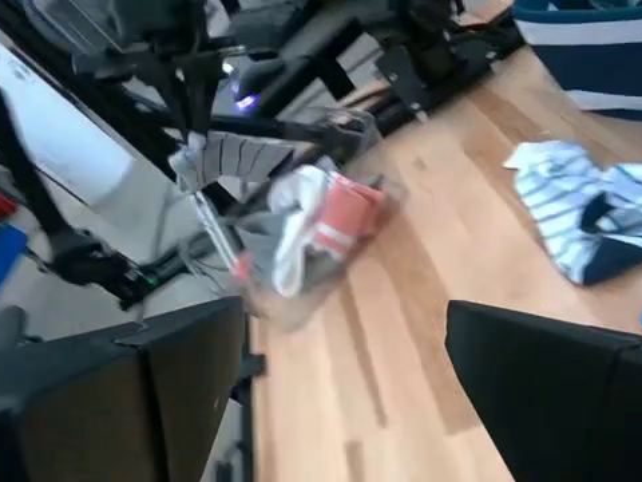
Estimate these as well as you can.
distance camera to the surface at (448,50):
57.1 centimeters
the surface at (56,101) depth estimate:
403.1 centimeters
straight-line distance the surface at (86,153) to the surface at (448,50):
463.1 centimeters
the surface at (341,259) camera depth:
49.5 centimeters
the surface at (476,363) distance from the surface at (571,123):
43.5 centimeters
depth at the surface at (187,42):
37.1 centimeters
